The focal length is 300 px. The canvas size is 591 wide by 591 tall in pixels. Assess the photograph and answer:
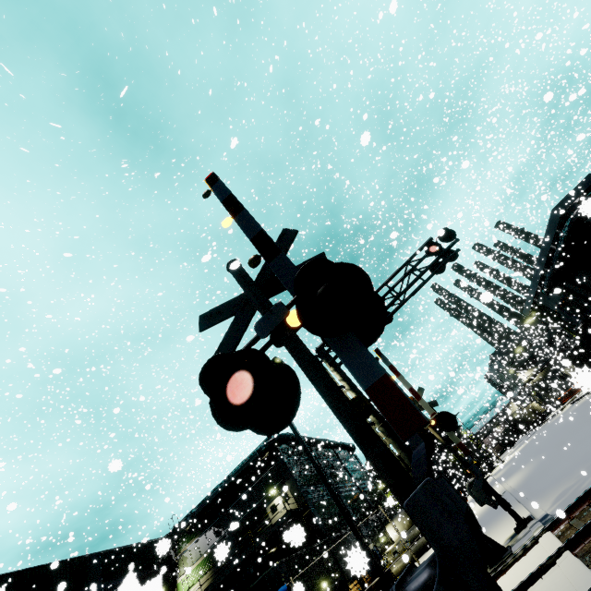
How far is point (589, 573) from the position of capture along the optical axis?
14.6 ft

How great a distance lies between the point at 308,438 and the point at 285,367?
34609mm

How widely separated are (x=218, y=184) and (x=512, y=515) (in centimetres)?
1304

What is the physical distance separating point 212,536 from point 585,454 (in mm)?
31777

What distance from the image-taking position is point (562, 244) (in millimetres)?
25562

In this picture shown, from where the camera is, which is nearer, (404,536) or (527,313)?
(404,536)

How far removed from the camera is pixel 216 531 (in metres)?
29.5

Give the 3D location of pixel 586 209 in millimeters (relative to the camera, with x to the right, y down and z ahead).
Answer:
(2309, -684, 2342)

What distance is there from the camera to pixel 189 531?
2992 centimetres

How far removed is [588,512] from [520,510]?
5550mm

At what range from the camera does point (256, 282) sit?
382 centimetres

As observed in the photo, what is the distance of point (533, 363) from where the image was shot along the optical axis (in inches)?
2547

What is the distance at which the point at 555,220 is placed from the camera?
25.0 meters

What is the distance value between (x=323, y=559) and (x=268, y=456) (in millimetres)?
9769

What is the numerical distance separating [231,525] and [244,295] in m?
4.36

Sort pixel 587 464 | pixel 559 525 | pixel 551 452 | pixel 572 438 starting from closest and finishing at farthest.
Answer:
pixel 559 525 < pixel 587 464 < pixel 572 438 < pixel 551 452

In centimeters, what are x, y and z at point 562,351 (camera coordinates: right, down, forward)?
(5629, 1176, 6222)

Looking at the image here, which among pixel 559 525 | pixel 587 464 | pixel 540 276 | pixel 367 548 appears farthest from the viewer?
pixel 540 276

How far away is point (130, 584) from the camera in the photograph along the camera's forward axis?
530 mm

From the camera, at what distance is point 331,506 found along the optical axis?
29906mm

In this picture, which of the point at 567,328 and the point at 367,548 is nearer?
the point at 367,548

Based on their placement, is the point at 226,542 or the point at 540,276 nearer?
the point at 226,542

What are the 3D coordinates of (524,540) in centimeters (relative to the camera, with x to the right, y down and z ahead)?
(636, 679, 819)
